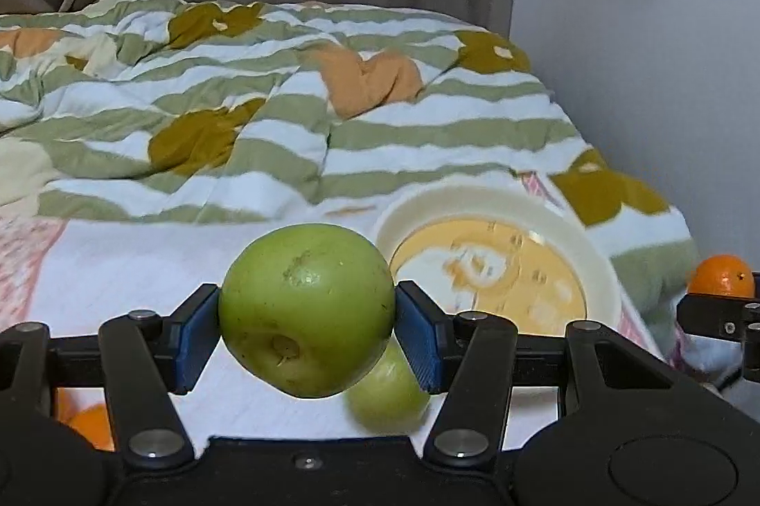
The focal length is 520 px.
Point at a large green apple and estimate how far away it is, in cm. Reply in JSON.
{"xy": [306, 299], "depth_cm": 12.6}
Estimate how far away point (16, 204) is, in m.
0.691
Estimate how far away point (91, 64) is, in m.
1.001
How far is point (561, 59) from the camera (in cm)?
115.9
